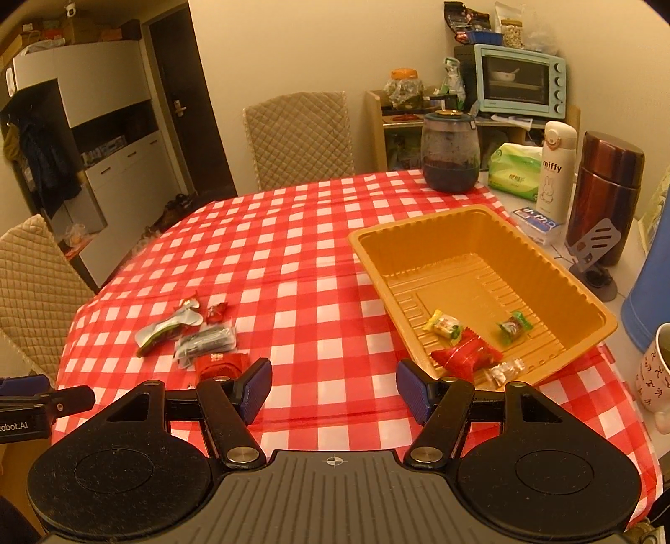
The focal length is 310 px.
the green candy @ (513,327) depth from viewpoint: 29.9 cm
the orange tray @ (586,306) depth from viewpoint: 24.6 cm
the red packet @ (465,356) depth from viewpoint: 26.4 cm
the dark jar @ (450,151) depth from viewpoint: 53.0 cm
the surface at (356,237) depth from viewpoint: 38.4 cm
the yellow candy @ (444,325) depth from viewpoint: 32.2 cm
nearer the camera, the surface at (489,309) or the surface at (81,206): the surface at (489,309)
